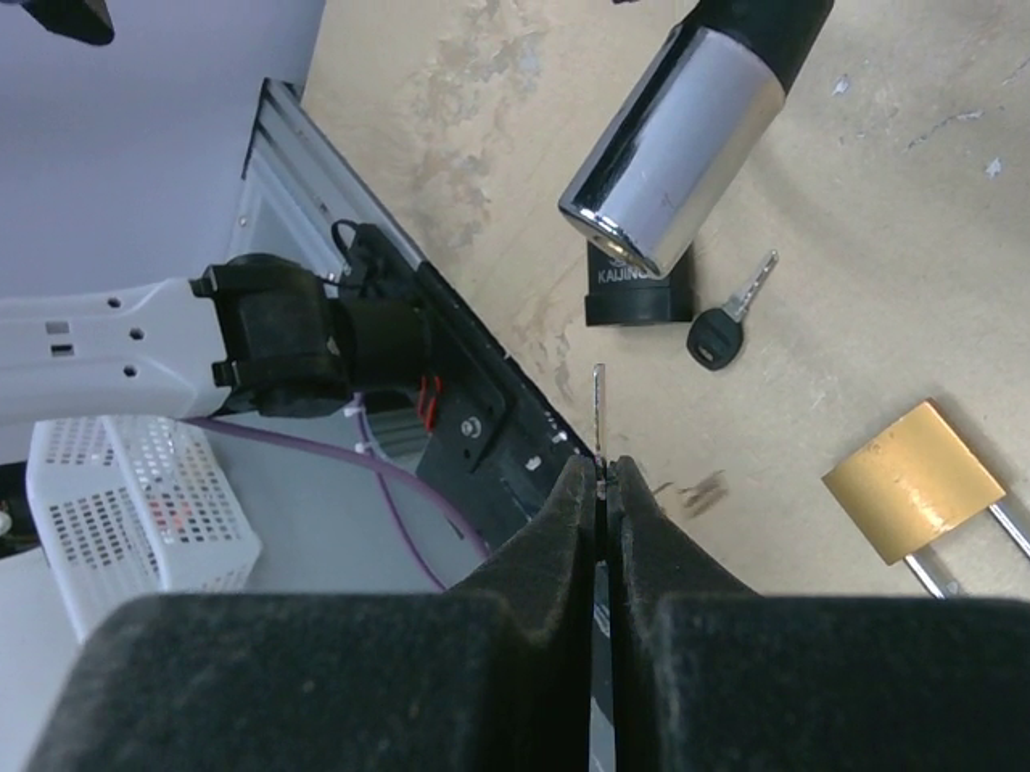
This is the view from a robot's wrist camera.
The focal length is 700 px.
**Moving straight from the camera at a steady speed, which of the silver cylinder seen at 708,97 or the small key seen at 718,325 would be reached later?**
the small key

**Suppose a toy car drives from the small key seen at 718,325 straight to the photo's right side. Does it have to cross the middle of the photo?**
no

